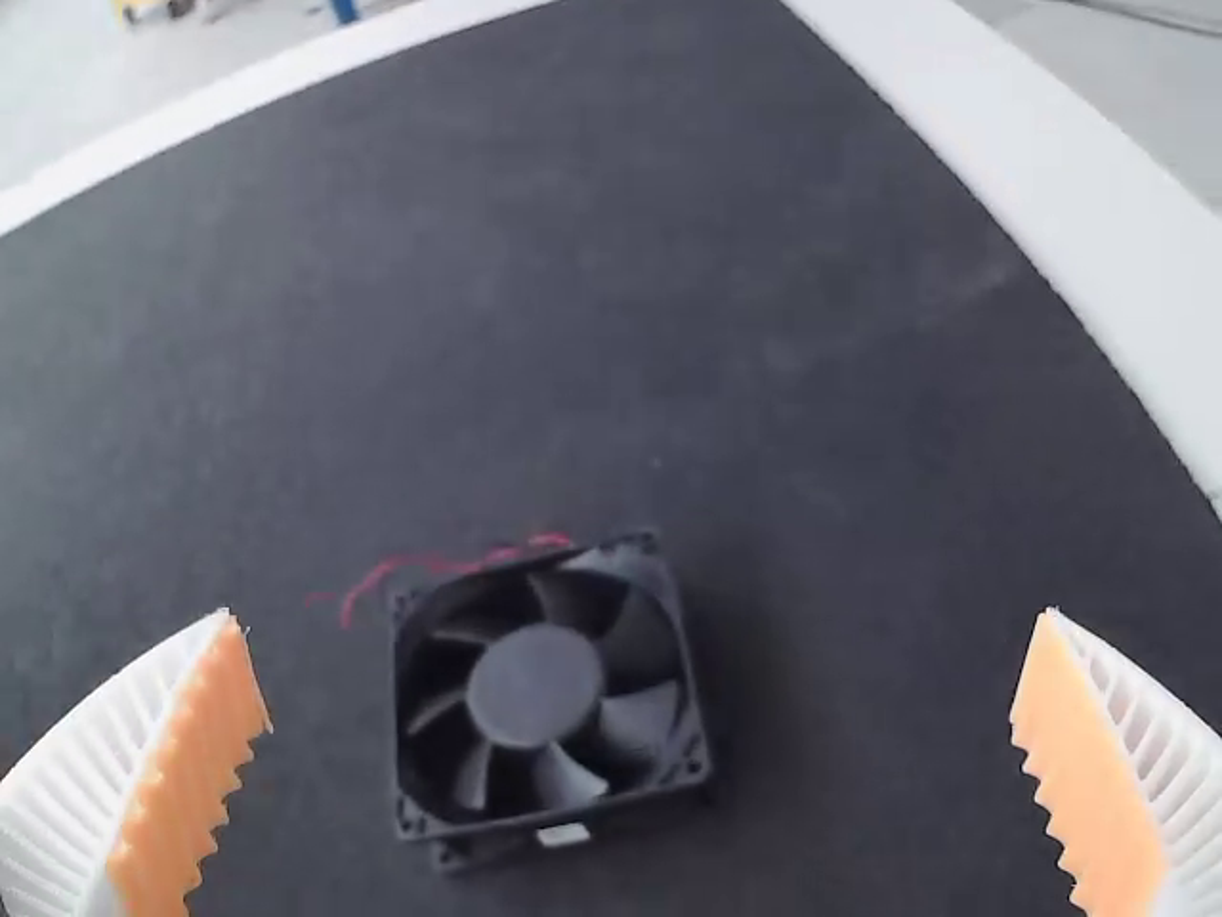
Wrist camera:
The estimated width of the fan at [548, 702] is 0.089 m.
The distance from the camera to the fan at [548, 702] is 0.302 m.
